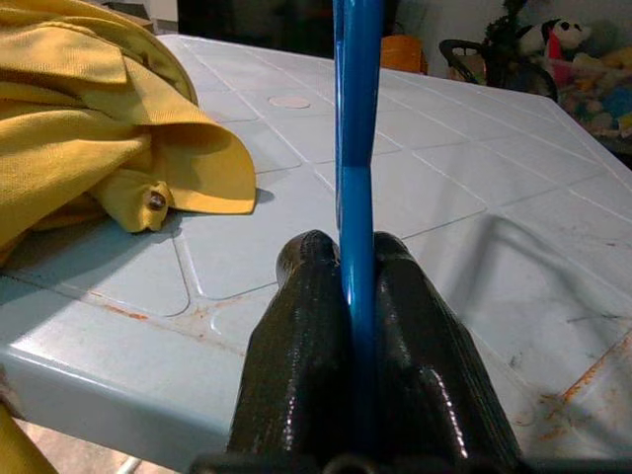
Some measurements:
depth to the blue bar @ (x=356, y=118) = 8.0 cm
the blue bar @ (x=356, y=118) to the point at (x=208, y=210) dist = 15.8 cm
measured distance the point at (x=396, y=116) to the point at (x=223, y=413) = 41.6 cm
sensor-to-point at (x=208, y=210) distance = 22.3 cm
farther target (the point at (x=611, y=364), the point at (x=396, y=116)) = The point at (x=396, y=116)
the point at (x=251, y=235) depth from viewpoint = 21.3 cm
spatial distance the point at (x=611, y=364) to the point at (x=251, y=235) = 17.9 cm
